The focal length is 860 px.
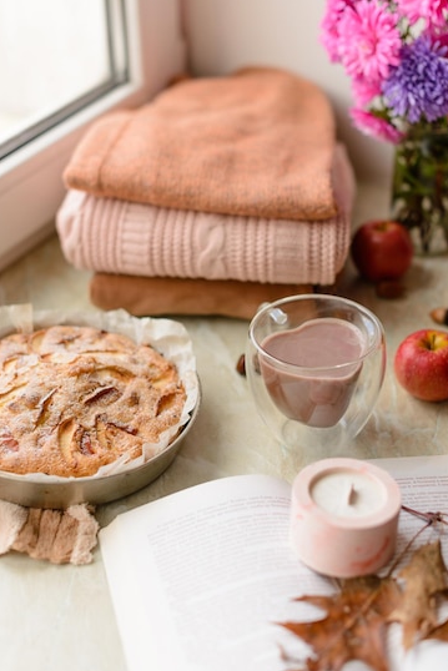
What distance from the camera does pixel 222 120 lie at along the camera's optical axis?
1.10 metres

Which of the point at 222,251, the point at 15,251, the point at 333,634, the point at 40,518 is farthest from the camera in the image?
the point at 15,251

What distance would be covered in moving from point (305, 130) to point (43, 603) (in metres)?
0.68

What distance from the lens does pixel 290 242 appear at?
954mm

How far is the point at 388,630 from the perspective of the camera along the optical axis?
2.16 ft

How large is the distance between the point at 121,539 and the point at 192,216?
0.40m

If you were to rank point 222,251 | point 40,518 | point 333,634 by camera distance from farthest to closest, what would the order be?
point 222,251 > point 40,518 > point 333,634

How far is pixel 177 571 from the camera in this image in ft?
2.32

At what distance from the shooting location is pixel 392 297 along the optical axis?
1.06 meters

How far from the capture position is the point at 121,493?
0.79m

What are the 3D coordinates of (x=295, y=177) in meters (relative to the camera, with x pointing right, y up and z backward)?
(0.08, 0.18, -0.98)

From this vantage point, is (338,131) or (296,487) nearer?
(296,487)

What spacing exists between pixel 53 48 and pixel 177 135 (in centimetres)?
28

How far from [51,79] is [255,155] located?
36 cm

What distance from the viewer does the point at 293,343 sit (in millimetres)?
817

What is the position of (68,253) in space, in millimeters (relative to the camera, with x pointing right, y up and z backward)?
(-184, 96, -1015)

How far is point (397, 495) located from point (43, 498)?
0.31 metres

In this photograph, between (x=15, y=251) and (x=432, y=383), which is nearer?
(x=432, y=383)

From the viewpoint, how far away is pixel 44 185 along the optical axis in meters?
1.13

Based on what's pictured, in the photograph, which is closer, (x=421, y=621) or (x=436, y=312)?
(x=421, y=621)

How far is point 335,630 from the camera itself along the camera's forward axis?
2.14ft

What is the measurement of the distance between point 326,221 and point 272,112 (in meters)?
0.24

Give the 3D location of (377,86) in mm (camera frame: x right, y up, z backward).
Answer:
(178, 289, -990)
